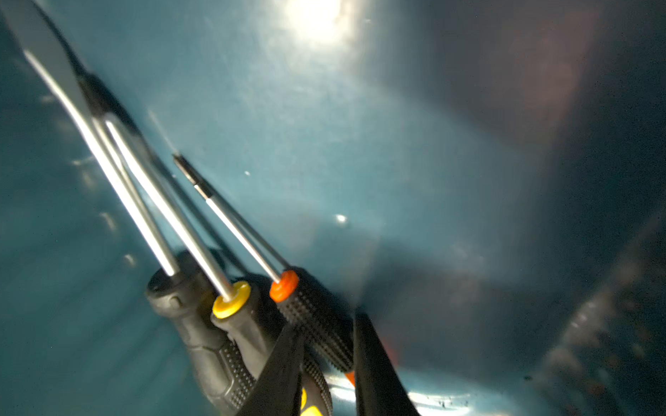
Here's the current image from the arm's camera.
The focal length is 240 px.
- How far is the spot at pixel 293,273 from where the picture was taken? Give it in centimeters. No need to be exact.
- 9 cm, roughly.
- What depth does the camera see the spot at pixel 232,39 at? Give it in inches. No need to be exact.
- Somewhere near 2 in.
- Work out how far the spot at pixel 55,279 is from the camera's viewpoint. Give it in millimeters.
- About 79 mm from the camera.
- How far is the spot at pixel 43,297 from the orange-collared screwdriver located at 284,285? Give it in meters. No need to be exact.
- 0.08 m
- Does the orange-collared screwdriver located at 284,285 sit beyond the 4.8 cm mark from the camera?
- Yes
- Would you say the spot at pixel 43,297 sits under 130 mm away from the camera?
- Yes
